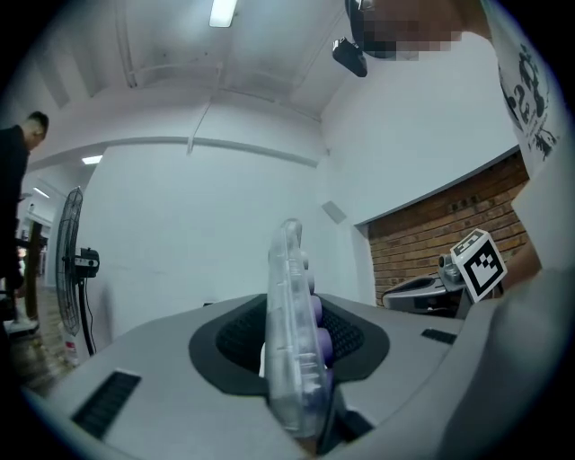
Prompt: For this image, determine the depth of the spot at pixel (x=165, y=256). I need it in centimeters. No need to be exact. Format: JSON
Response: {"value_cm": 73}

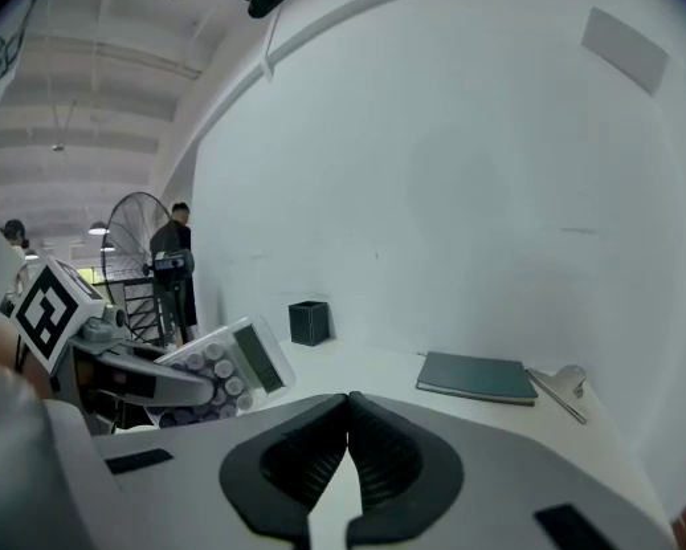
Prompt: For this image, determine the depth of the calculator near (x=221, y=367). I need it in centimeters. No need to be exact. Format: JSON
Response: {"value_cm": 16}

